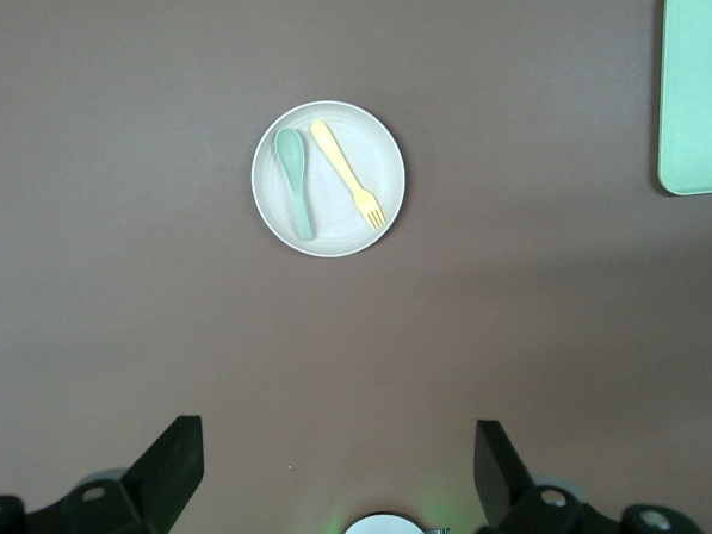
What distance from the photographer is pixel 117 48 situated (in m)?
0.604

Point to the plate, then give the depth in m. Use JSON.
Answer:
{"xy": [347, 236], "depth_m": 0.635}

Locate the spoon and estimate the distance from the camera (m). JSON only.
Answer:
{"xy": [297, 179], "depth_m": 0.617}

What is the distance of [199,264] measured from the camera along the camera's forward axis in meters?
0.658

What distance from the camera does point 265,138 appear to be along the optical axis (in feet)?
2.005

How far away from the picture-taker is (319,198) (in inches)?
24.69

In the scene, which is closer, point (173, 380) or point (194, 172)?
point (194, 172)

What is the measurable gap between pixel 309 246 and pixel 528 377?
369mm

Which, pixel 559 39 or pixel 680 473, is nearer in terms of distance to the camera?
pixel 559 39

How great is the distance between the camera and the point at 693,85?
567mm

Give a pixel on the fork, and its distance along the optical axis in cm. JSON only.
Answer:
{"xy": [347, 174], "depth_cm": 61.2}

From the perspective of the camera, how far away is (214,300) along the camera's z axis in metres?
0.668

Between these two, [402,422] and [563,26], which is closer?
[563,26]

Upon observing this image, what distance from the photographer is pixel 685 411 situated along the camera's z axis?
65.9 cm

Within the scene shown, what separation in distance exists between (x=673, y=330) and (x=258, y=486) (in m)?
0.663

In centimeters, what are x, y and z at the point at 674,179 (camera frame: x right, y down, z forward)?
(41.8, -11.5, 59.2)

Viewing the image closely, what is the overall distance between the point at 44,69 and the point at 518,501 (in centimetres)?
74.5

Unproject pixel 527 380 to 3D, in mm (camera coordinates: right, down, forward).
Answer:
(251, 166, 664)

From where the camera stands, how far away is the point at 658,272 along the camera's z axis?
62.1 cm

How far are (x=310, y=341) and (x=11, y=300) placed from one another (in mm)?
444
